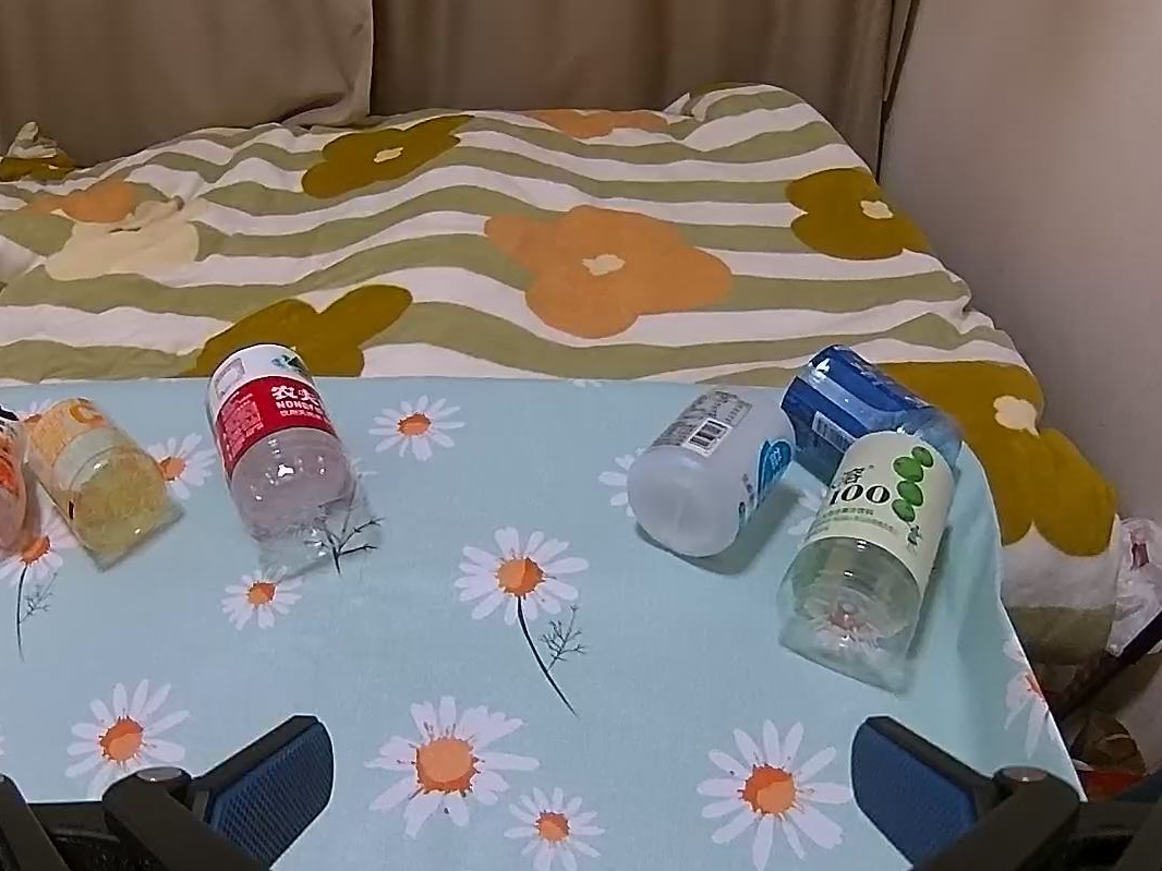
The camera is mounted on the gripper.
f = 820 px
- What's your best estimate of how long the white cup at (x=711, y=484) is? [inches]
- Approximately 3.6 inches.
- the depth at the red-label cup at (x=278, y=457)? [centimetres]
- The camera is 35.7 centimetres from the red-label cup at (x=278, y=457).
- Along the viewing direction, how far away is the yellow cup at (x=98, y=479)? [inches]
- 13.9 inches, roughly.
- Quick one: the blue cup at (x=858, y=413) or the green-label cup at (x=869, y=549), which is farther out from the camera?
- The blue cup is deeper.
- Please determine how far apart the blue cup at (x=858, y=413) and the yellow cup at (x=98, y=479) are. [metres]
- 0.385 metres
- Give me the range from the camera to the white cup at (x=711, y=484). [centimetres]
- Maybe 36.1 centimetres.
